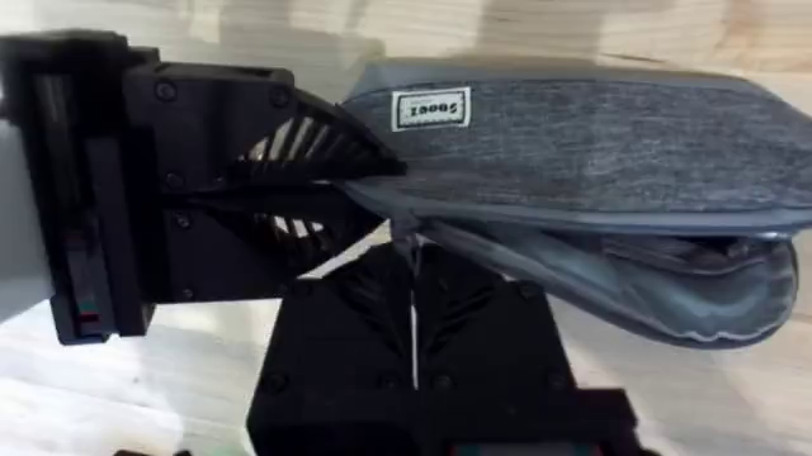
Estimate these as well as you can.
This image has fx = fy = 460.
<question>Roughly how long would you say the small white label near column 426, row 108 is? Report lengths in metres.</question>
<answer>about 0.036 metres</answer>
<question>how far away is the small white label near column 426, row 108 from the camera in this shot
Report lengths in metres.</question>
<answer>about 0.217 metres</answer>
